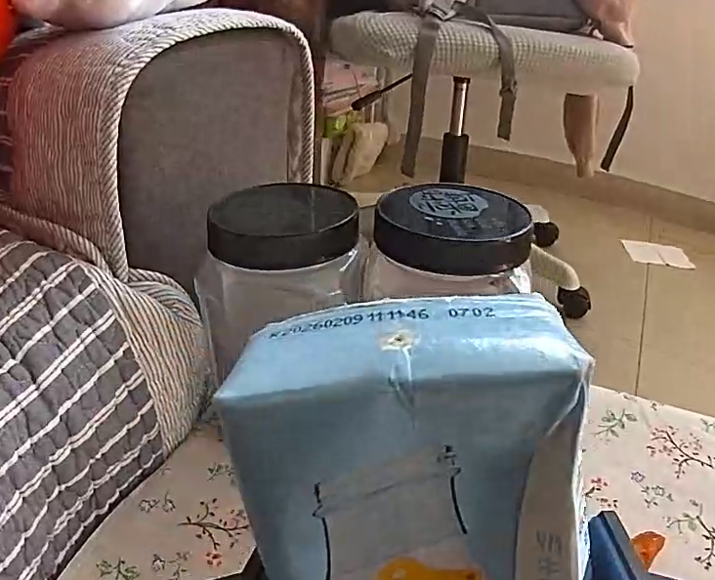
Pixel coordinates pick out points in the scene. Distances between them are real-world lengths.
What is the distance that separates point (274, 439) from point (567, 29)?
3.234 ft

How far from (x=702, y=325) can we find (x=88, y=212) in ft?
3.719

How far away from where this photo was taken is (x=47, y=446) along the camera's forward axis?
0.292m

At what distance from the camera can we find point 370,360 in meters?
0.083

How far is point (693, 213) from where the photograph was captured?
1554 mm

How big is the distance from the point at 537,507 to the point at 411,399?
0.026 metres

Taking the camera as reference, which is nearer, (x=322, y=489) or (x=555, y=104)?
(x=322, y=489)

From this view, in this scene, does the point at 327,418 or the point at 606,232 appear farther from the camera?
the point at 606,232

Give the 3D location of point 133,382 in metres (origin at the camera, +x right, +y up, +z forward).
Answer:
(-0.140, -0.053, 0.353)

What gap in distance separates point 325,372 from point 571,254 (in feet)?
4.433

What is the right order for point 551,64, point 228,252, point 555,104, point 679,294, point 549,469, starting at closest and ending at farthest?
point 549,469 < point 228,252 < point 551,64 < point 679,294 < point 555,104

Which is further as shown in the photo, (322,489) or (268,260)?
(268,260)

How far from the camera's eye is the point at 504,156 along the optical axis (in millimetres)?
1755

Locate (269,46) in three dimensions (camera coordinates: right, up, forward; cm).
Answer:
(-7.0, 18.3, 42.4)

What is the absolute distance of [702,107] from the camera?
4.746ft

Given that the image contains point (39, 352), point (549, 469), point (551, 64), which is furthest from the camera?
point (551, 64)

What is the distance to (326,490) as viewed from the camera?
0.083 metres

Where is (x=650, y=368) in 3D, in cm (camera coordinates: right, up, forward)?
(50.2, -12.7, 94.5)

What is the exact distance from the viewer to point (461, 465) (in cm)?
8.2

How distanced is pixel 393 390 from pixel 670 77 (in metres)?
1.737

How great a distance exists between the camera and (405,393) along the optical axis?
81 millimetres

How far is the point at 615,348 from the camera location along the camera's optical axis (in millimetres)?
997

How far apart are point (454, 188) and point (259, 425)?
32.1cm
